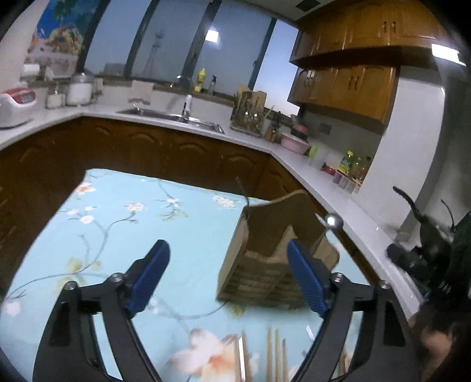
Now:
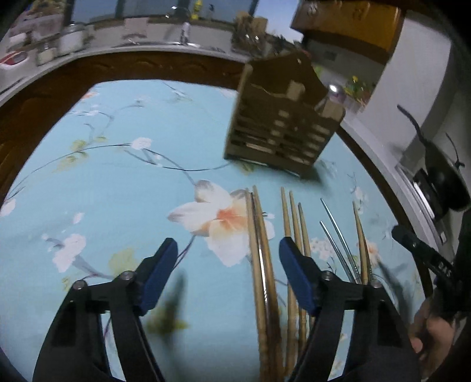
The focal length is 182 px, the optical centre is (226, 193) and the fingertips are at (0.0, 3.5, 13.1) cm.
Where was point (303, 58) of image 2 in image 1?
[303, 203]
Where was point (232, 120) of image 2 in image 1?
[226, 272]
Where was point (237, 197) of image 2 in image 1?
[226, 343]
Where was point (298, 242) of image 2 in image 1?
[277, 374]
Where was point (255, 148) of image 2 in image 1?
[246, 294]
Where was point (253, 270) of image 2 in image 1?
out of view
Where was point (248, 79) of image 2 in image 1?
[243, 246]
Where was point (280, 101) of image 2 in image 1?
[272, 265]
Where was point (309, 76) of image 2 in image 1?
[308, 219]
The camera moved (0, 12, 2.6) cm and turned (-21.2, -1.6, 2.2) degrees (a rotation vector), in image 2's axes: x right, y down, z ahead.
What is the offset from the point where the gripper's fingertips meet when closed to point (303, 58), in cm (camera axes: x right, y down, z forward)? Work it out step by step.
In image 1: (303, 203)
Lens distortion: too large to triangulate
Depth ≈ 19.7 cm
Right of the camera ≈ 11.4 cm
Down from the camera ≈ -19.9 cm
From the fingertips = (right, down, depth) - fingertips = (11.4, -19.9, 19.7) - (0.0, 3.5, 13.1) = (11.4, -23.4, 6.6) cm
Between the fingers? no
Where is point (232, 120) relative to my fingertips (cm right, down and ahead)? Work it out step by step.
In image 1: (226, 272)
Lens distortion: too large to triangulate
Depth ≈ 23.1 cm
Right of the camera ≈ 0.8 cm
Down from the camera ≈ -9.7 cm
From the fingertips = (right, down, depth) - fingertips = (0.8, -9.7, 23.1) - (0.0, 3.5, 13.1) = (0.8, -13.2, 10.0) cm
Between the fingers? no
